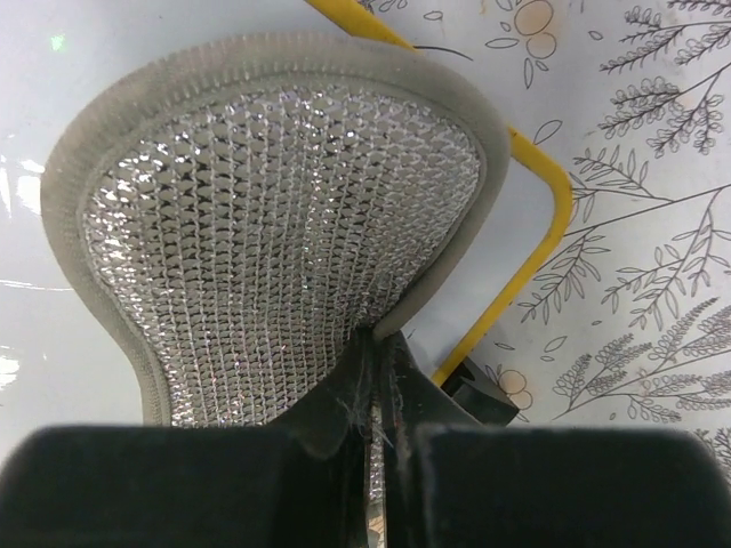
**Question:** Going by depth from the camera, is the surface at <672, 104> the nearer one relative to the surface at <241, 322>? Reply YES or NO.
**Answer:** NO

**Question:** In this photo, does the surface at <721, 107> lie less than 9 inches from the point the shot was taken from? Reply YES or NO.
**Answer:** YES

**Question:** Could you work out the distance between the surface at <241, 322> and the surface at <660, 413> (inches)?
**Answer:** 5.7

